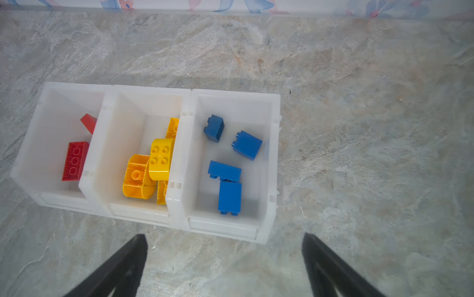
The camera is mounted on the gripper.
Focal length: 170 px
Find: distance between gripper tips and the blue legos at (229, 195). I need it in centimetres. No need to be exact. Say it as you would aloud. fourteen centimetres
